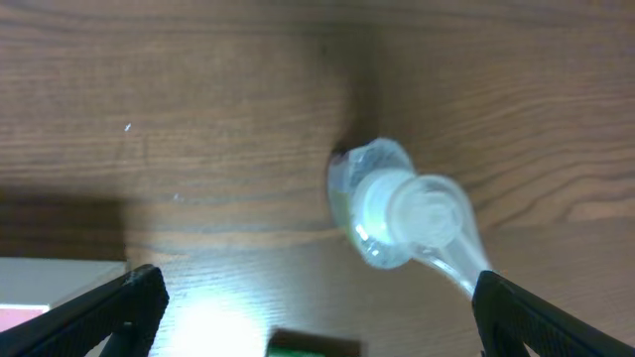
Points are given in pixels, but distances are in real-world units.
1. What is the distance between the spot at pixel <499, 304> and the spot at pixel <266, 326>, measured point to point?
9.8 in
2. Of the spot at pixel <499, 304> and the spot at pixel <157, 152>, which lies nearer to the camera?
The spot at pixel <499, 304>
3. Can you tell how far the spot at pixel <266, 326> is from the camera?
11.4 in
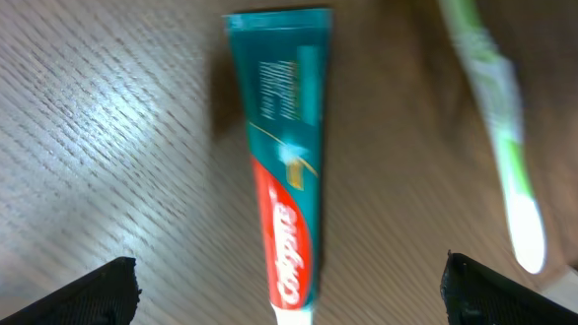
4. What is the distance between the spot at pixel <437, 20> and the green toothbrush at <493, 119>, measured point to point?
2.0 in
5. Of the spot at pixel <445, 62> and the spot at pixel <524, 309>, which lies nearer to the camera?
The spot at pixel <524, 309>
6. Can you tell how far the green toothbrush at <493, 119> is from the camera?
5.4 in
